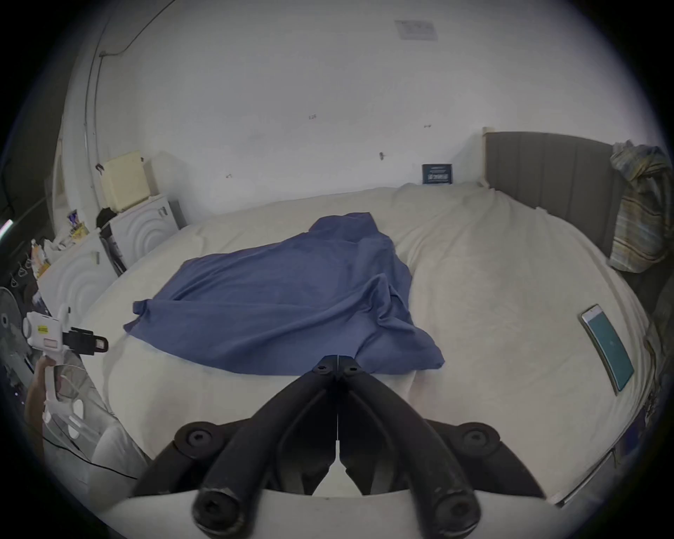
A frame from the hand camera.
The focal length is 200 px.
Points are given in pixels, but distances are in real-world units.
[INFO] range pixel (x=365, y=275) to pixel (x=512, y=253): 31.1 cm
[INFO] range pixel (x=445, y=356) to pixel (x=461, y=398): 5.3 cm
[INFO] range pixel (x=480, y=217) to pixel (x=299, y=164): 97.5 cm
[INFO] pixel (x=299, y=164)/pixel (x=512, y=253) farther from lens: pixel (x=299, y=164)
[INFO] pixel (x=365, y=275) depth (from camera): 32.7 cm
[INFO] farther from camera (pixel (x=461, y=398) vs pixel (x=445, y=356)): pixel (x=445, y=356)
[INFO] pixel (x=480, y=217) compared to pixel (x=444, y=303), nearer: pixel (x=444, y=303)
